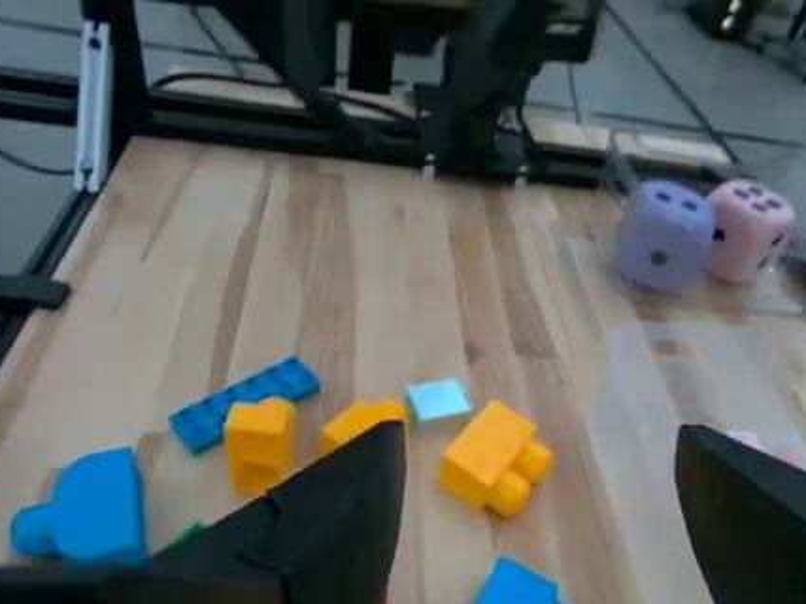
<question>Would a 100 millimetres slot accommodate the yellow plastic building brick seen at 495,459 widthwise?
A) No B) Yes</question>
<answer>B)</answer>
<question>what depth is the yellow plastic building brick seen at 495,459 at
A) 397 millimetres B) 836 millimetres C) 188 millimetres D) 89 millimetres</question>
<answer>A)</answer>
